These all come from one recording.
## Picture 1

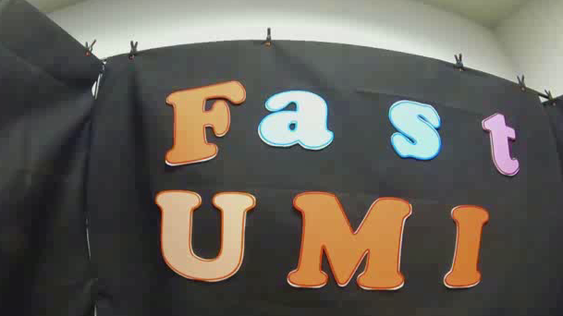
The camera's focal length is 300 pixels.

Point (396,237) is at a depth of 74.0 cm.
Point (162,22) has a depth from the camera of 106.9 cm.
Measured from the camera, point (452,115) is 80.7 cm away.
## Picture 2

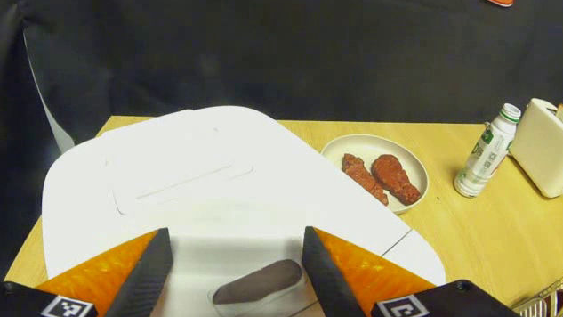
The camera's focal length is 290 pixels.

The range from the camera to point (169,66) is 57.8 cm.
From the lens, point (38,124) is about 59.1 cm away.
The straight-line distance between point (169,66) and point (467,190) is 69.7 cm.
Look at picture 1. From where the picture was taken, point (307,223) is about 79.1 cm away.
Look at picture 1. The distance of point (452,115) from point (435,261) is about 50.0 cm.
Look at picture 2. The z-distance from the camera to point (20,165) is 53.7 cm.
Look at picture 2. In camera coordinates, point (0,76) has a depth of 40.0 cm.
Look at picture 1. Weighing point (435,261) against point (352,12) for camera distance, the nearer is point (435,261).
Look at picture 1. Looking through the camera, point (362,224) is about 76.6 cm away.
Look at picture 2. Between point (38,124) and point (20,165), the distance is 15.4 cm.
